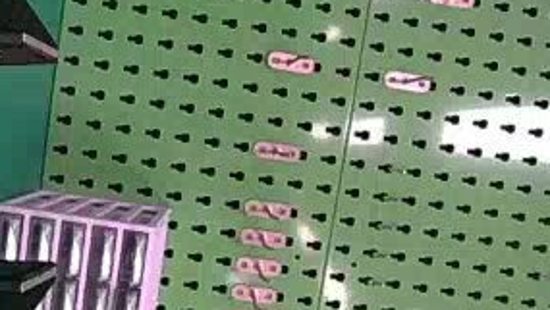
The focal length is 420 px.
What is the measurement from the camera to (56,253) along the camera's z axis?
51.8 centimetres

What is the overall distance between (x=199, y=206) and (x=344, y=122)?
280 millimetres

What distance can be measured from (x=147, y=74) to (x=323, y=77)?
0.949 feet

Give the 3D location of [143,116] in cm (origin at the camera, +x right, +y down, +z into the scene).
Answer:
(-21.7, -6.4, 66.9)

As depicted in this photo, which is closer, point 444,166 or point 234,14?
point 234,14

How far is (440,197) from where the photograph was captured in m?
0.737

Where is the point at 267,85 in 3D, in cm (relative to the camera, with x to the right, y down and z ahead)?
(-1.4, -11.4, 69.1)

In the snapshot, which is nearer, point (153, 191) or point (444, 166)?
point (153, 191)

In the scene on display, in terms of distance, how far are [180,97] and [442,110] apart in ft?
1.442

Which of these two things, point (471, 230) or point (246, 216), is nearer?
point (246, 216)

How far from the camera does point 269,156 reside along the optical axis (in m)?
0.697

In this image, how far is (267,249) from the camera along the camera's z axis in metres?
0.707

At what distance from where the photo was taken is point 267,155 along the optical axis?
2.285 feet

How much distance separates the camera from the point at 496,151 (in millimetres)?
743

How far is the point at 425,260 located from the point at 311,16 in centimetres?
47.3

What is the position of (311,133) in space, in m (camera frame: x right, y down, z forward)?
(0.059, -0.035, 0.703)

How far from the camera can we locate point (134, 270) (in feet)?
1.738

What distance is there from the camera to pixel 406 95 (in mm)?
720

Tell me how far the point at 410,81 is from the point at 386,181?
0.172 metres

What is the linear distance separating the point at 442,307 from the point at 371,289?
0.131 metres

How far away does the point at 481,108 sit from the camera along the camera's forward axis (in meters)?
0.737
